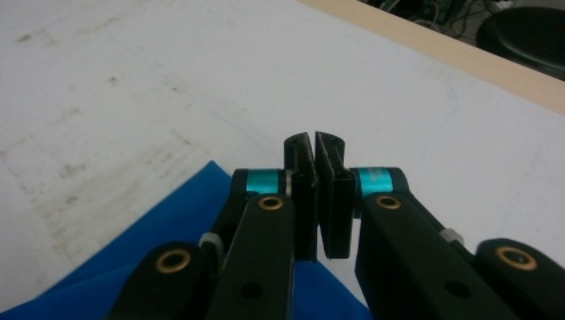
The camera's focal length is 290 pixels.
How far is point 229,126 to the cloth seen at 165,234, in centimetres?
10.9 cm

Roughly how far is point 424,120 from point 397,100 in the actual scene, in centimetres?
3.2 cm

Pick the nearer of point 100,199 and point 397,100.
Point 100,199

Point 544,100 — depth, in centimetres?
26.6 cm

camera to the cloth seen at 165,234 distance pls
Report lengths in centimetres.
20.7 cm

